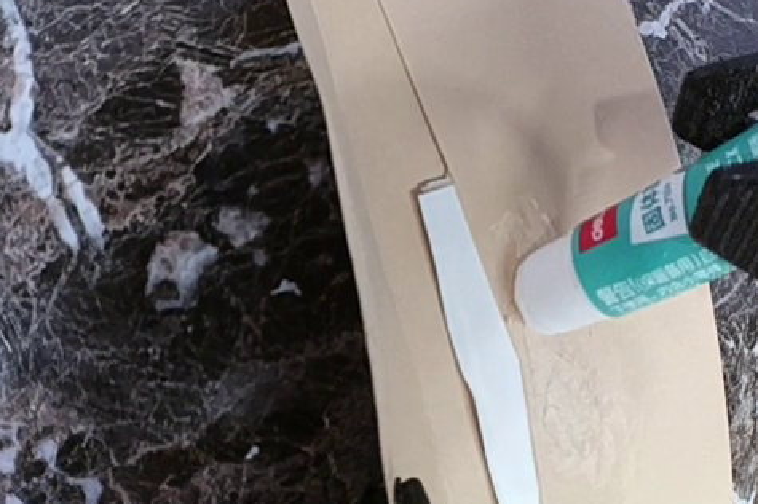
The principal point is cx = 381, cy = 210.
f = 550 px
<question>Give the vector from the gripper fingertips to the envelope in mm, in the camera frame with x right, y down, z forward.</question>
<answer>(22, -90, 41)</answer>
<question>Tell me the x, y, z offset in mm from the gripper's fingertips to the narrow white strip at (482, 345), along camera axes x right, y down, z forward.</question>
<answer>(21, -23, 30)</answer>
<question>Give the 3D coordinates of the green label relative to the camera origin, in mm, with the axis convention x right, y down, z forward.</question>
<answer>(50, 9, 98)</answer>
